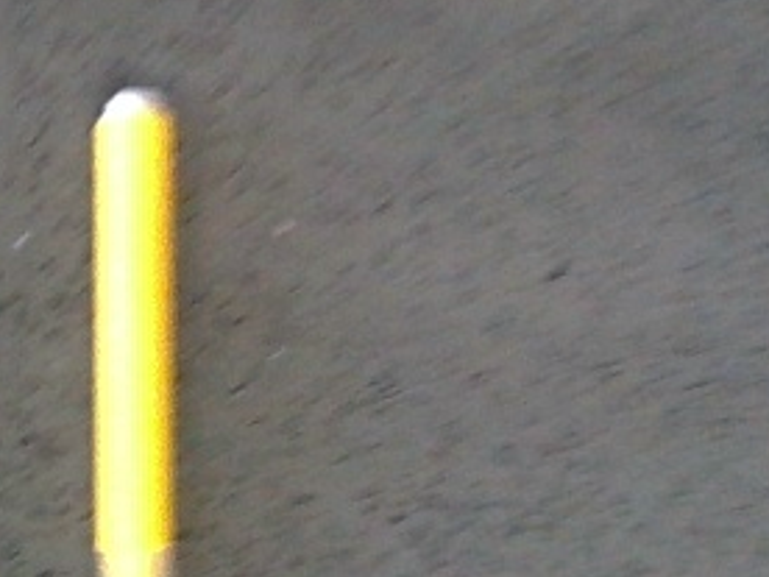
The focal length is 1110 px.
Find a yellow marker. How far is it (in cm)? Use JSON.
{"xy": [132, 140], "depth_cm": 23.8}
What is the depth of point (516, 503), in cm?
25.7
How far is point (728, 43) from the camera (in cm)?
28.8
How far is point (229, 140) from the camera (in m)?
0.26
